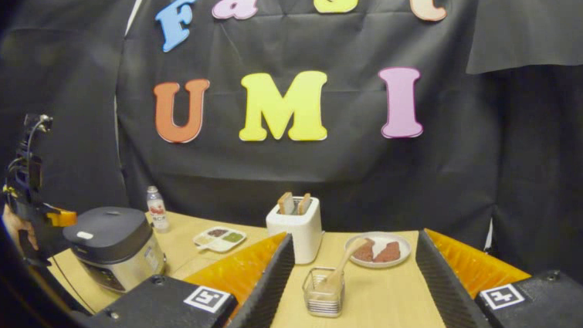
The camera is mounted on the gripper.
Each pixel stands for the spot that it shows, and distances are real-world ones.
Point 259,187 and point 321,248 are 39.7 cm apart.
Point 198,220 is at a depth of 97.4 cm.
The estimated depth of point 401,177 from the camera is 92.2 cm.
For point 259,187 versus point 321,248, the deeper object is point 259,187.
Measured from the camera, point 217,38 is 97.1 cm away.
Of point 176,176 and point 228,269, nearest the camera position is point 228,269.
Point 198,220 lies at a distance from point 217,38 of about 89.9 cm.
